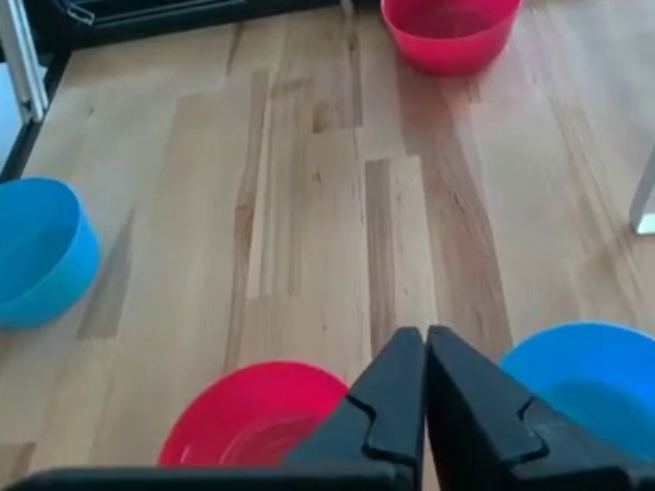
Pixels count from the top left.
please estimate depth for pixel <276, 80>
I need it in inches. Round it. 21 in or so.
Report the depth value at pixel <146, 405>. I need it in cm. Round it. 37 cm from the camera.
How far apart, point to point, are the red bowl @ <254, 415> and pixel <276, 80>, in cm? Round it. The distance is about 32 cm.
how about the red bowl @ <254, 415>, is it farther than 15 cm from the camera Yes.
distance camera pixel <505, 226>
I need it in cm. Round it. Depth: 38 cm.
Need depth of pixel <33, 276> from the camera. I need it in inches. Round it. Around 18 in.
